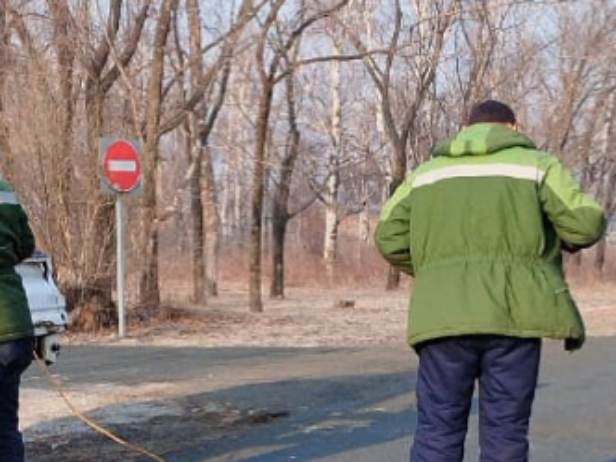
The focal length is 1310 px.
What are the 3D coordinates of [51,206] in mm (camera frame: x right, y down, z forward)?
(-3658, -343, 19121)

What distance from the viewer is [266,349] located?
16865 millimetres

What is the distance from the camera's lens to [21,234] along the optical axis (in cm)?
626

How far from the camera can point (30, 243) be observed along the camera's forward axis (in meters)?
6.34

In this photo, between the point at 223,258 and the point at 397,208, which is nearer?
the point at 397,208

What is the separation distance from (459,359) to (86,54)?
15.8 m

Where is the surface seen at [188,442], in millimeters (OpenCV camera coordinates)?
(-829, 1476, 9204)

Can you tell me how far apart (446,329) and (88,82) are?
1576 centimetres

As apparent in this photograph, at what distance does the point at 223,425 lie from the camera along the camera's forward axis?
10.0 m

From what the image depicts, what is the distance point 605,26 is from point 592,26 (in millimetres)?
404

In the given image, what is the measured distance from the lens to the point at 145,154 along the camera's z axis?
21.3m

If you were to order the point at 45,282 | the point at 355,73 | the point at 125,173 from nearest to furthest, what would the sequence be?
the point at 45,282, the point at 125,173, the point at 355,73

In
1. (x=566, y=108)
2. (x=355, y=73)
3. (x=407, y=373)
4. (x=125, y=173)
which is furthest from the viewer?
(x=355, y=73)

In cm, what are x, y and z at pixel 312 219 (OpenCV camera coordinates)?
(26, -57, 6714)

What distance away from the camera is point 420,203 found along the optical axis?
5984 mm

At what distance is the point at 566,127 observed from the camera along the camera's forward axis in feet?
134

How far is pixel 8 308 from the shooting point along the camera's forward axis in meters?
5.97

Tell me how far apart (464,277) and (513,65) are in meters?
33.9

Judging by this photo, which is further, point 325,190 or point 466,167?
point 325,190

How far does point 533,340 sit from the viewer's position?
228 inches

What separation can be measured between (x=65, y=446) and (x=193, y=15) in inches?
763

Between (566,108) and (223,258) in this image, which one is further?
(223,258)

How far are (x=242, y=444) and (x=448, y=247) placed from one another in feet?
12.2
